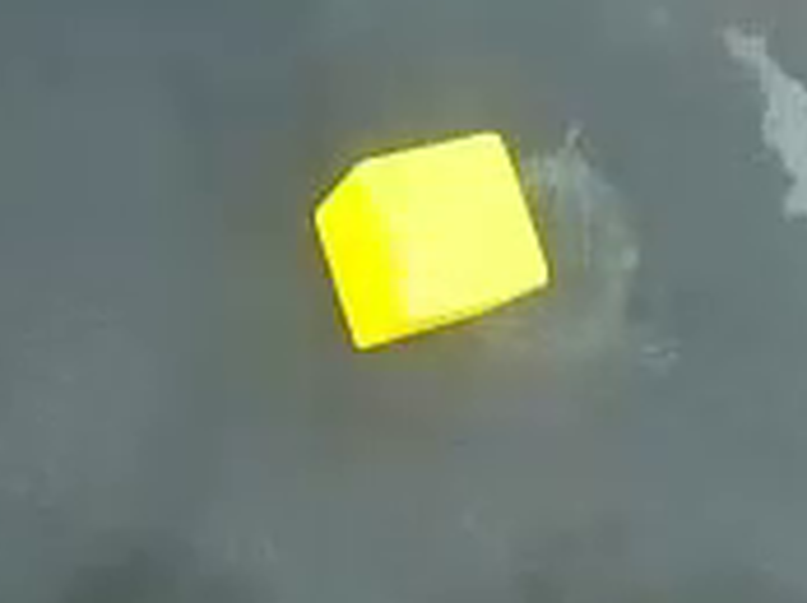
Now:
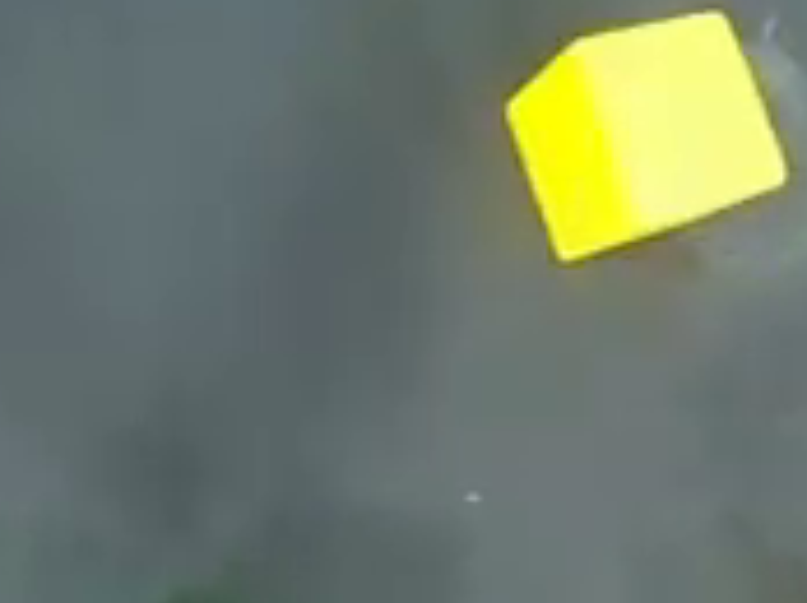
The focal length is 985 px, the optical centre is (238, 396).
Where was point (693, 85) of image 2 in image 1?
[467, 200]
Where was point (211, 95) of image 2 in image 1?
[59, 197]
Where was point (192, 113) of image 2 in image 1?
[42, 213]
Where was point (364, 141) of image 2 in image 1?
[188, 240]
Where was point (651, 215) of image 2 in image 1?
[426, 313]
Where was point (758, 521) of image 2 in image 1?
[540, 577]
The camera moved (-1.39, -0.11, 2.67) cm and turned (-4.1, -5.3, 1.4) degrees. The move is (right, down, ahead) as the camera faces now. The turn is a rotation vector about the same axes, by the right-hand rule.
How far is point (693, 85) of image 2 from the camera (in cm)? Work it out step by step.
Same point in image 1: (467, 200)
Lens distortion: too large to triangulate
Depth by eye ≈ 12.9 cm
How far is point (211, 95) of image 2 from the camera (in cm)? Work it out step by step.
Same point in image 1: (59, 197)
Lens distortion: too large to triangulate
Depth by eye ≈ 15.5 cm
